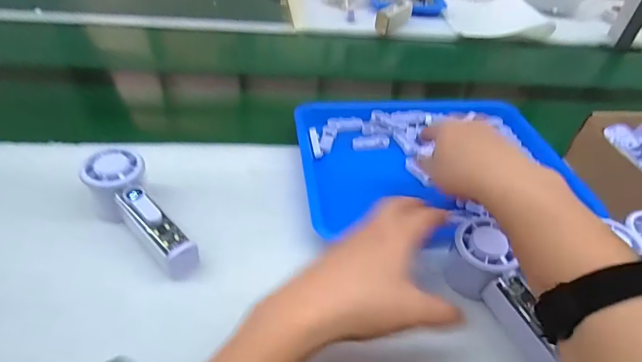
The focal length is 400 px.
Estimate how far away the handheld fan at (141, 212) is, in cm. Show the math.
Endpoints: (100, 150), (179, 279)
Real size ≈ 14.8 cm
Size in pixels = √((179 − 100)² + (279 − 150)²) = 151 px
Distance from the camera = focal length × real size / size in pixels = 400 × 14.8 / 151 = 39.2 cm
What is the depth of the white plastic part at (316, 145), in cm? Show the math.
Endpoints: (311, 127), (319, 158)
Real size ≈ 4.3 cm
Size in pixels = √((319 − 311)² + (158 − 127)²) = 32 px
Distance from the camera = focal length × real size / size in pixels = 400 × 4.3 / 32 = 53.8 cm
